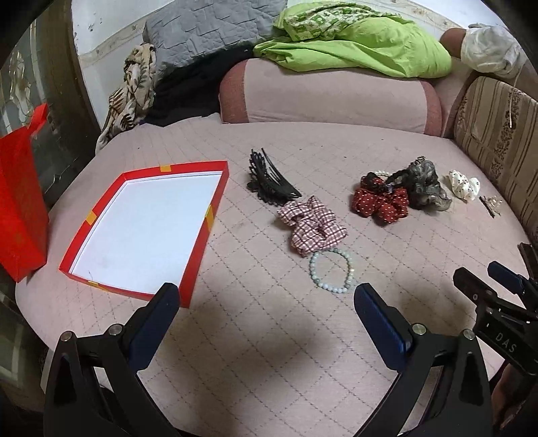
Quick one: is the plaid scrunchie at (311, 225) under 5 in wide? yes
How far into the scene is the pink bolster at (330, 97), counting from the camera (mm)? 523 mm
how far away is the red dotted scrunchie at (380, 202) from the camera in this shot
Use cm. 26.6 cm
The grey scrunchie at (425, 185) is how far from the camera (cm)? 27.0 cm
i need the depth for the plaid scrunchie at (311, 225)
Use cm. 24.1 cm
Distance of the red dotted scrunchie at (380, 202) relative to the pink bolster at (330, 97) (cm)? 43.7 cm
